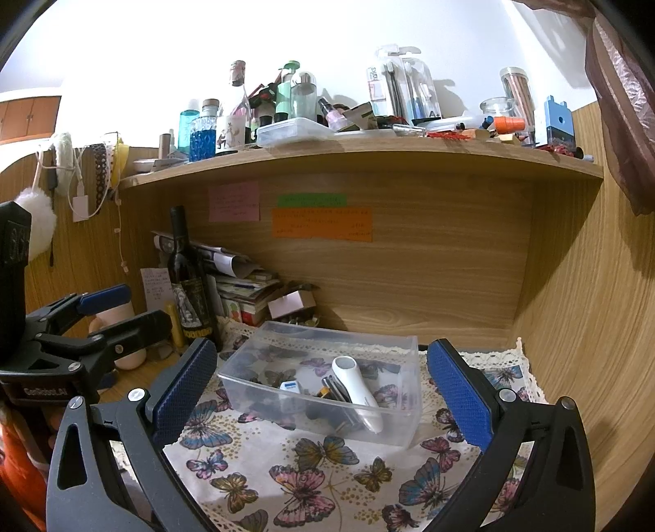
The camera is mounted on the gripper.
[request] What's the as-the-crow-flies distance from the surface at (360, 252) to the surface at (430, 181) (inches)? Round it. Number only.
[reply] 7
[request] Quick one: depth of the surface at (503, 350) (inches)? Round it. Number only.
[reply] 14
[request] Of the surface at (247, 445) and the surface at (360, 252), which has the smaller depth?
[reply] surface at (247, 445)
[request] Does the surface at (255, 260) lie farther from the camera than the surface at (127, 311)? (Y/N)
[reply] Y
[request] How far is the surface at (123, 210) from me, looking through this camera (inches)? Round it. Number only.
[reply] 15
[request] How far does the surface at (430, 181) lie from the point of view of this shot (inches)? Round it. Number only.
[reply] 16
[request] If I drew a straight line from the surface at (123, 210) to the surface at (127, 311), how long would it be (inches)? Round it. Number only.
[reply] 8
